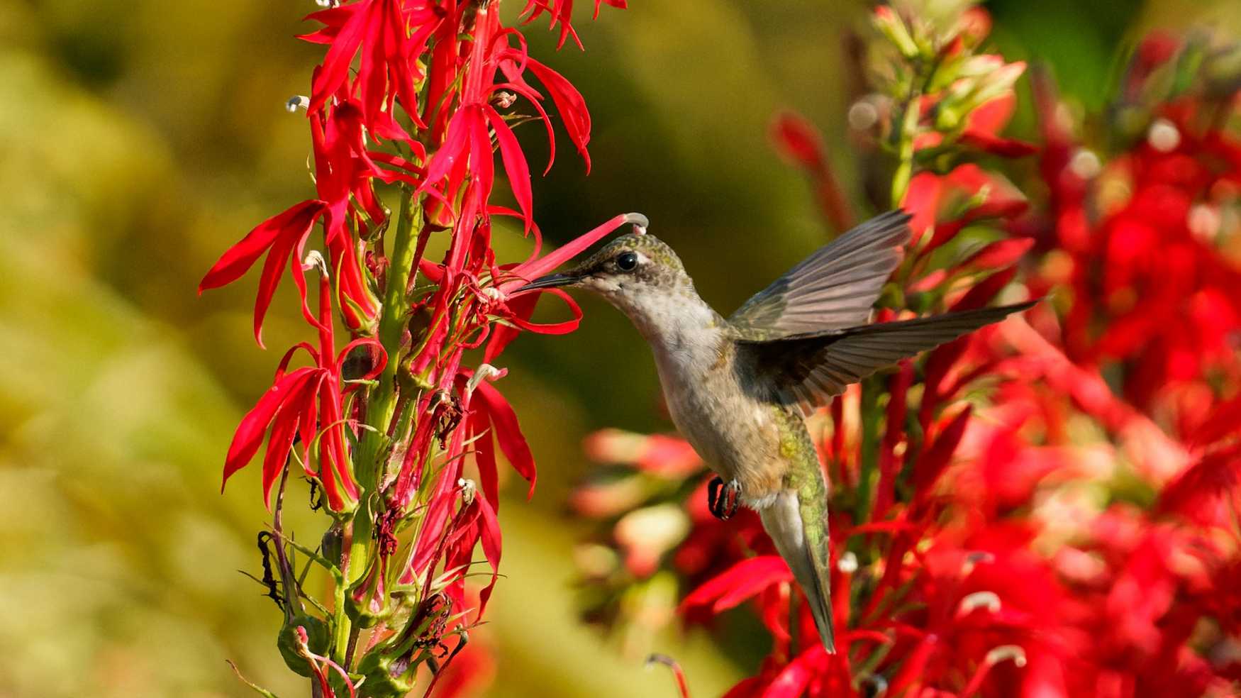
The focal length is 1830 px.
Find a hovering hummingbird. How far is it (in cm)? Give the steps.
Position in the image: (769, 372)
Endpoints: (645, 234), (832, 651)
Span in pixels = √((832 - 645)² + (651 - 234)²) = 457 px
Actual span ≈ 6.4 cm
Distance from the camera = focal length · actual span / span in pixels = 1830 · 6.4 / 457 = 25.6 cm
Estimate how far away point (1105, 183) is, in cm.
33.2
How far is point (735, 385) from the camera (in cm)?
26.0
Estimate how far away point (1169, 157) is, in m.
0.34
